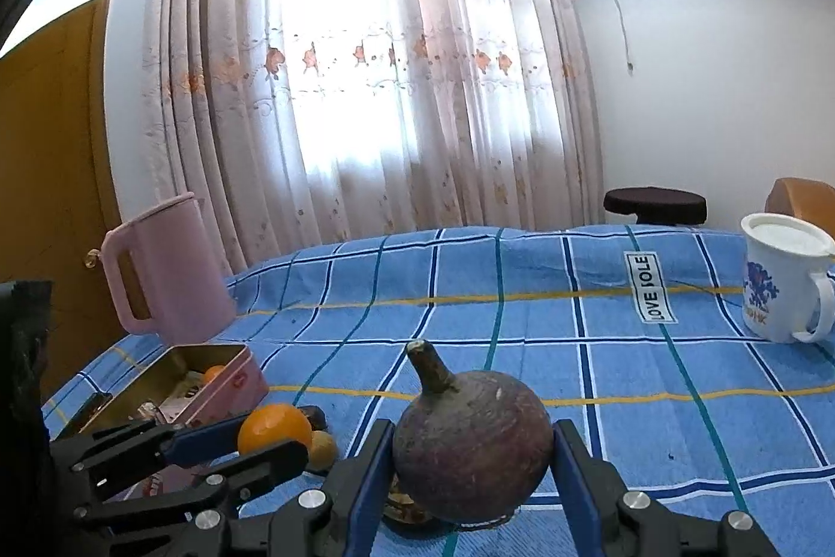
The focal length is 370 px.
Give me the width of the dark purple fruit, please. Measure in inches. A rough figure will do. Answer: 2 in
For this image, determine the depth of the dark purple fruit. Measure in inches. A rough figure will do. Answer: 4 in
